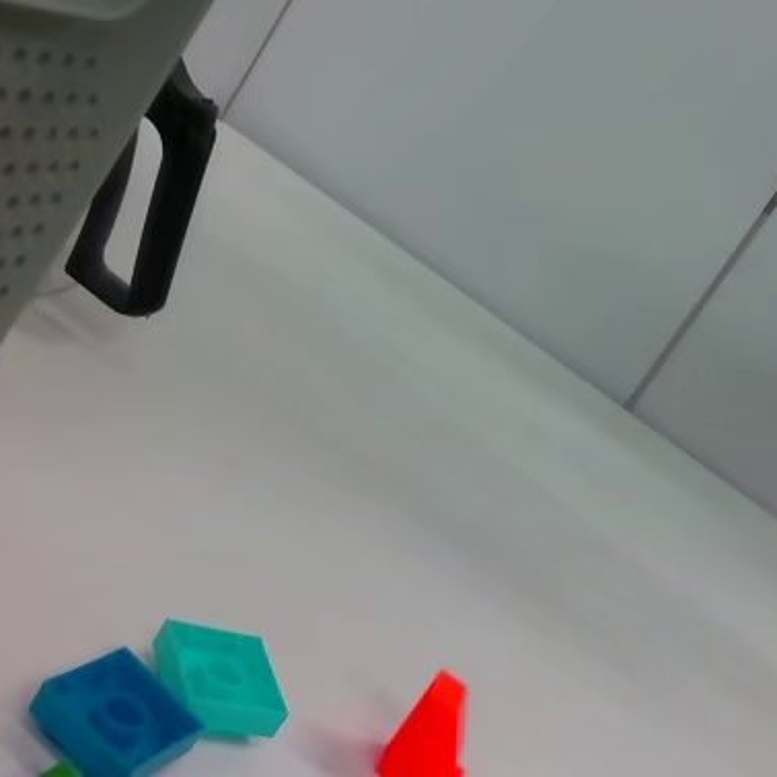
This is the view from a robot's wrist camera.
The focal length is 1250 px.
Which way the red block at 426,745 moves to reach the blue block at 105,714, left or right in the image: left.
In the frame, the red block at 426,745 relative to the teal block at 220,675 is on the right.
